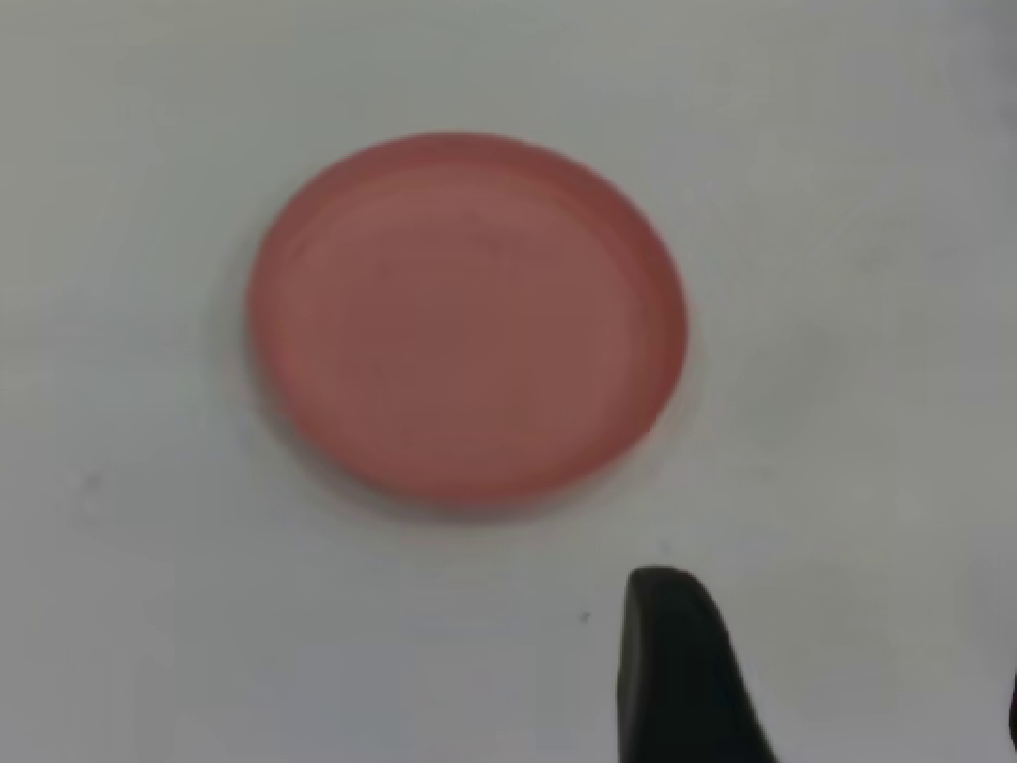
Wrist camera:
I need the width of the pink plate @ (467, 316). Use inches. The real-world width of the pink plate @ (467, 316) is close to 7.8 in.
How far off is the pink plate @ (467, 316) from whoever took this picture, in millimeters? The depth of the pink plate @ (467, 316) is 537 mm.
